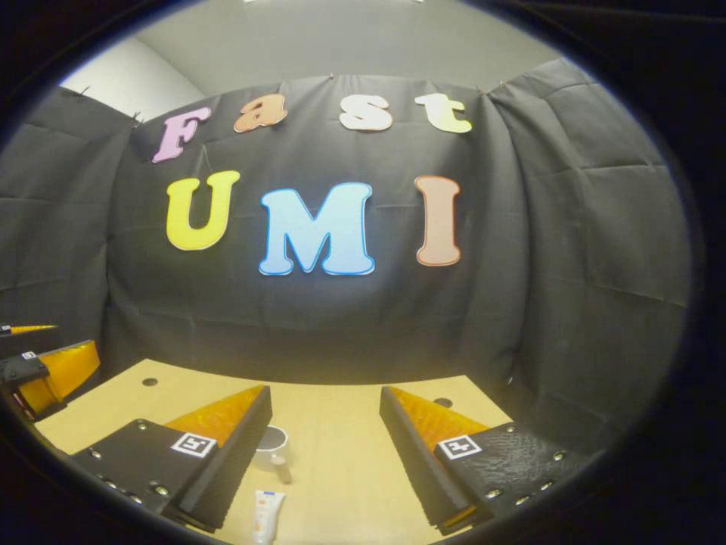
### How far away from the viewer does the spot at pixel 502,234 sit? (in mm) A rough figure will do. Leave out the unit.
737

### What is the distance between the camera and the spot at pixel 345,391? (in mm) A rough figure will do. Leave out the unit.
629

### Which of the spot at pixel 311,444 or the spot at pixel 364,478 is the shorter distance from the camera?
spot at pixel 364,478

